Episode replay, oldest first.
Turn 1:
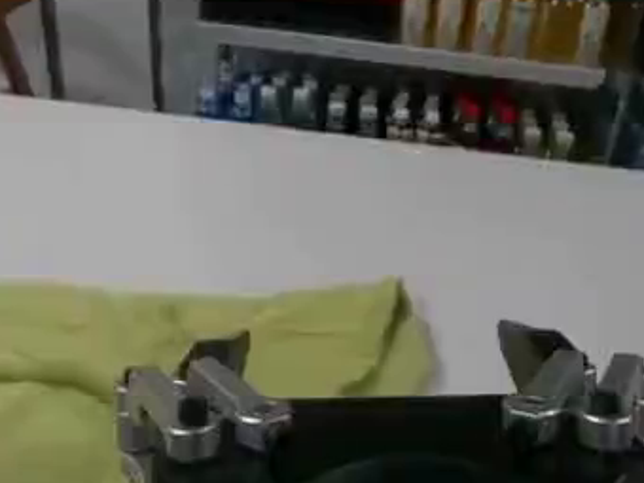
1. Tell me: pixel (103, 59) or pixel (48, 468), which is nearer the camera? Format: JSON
{"value": "pixel (48, 468)"}
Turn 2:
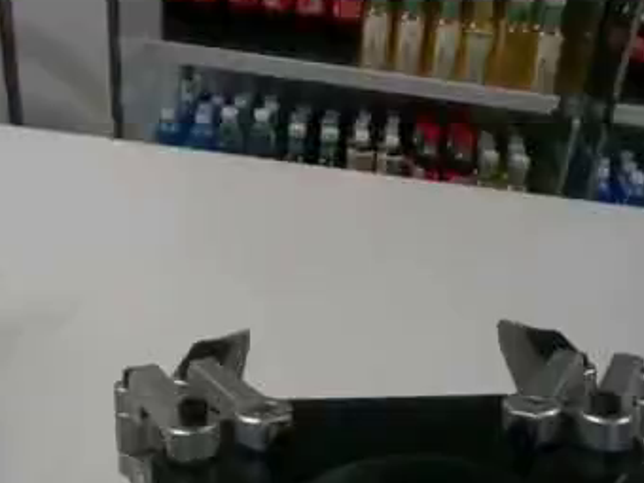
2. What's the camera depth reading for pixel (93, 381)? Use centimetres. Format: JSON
{"value_cm": 35.4}
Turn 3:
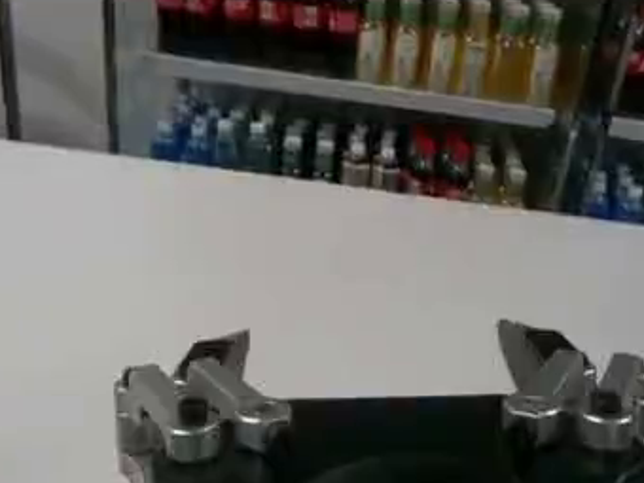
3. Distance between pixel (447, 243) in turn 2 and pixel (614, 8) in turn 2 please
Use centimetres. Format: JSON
{"value_cm": 85.1}
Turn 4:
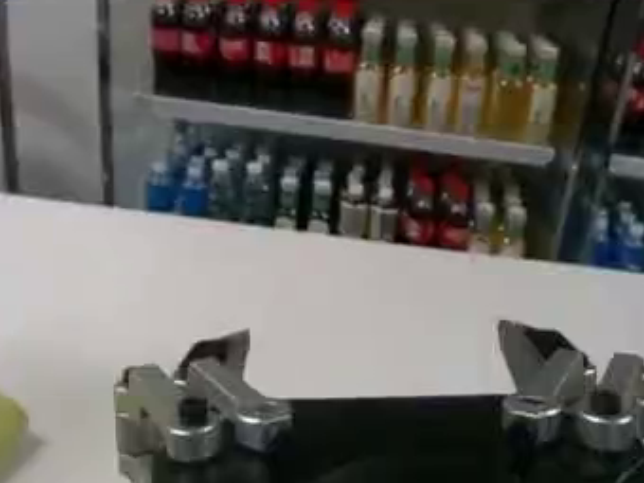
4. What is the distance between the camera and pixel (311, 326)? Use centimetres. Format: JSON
{"value_cm": 47.8}
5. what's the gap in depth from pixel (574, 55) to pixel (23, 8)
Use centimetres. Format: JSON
{"value_cm": 69.3}
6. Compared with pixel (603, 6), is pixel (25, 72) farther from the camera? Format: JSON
{"value": true}
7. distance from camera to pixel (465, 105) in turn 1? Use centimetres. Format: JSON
{"value_cm": 136.7}
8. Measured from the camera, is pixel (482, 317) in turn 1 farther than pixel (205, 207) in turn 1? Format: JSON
{"value": false}
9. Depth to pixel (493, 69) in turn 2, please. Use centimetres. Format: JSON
{"value_cm": 128.8}
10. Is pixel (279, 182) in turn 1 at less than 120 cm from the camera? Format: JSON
{"value": true}
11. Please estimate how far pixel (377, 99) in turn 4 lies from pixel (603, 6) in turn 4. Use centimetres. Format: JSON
{"value_cm": 46.3}
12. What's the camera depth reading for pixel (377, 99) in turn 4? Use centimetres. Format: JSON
{"value_cm": 128.9}
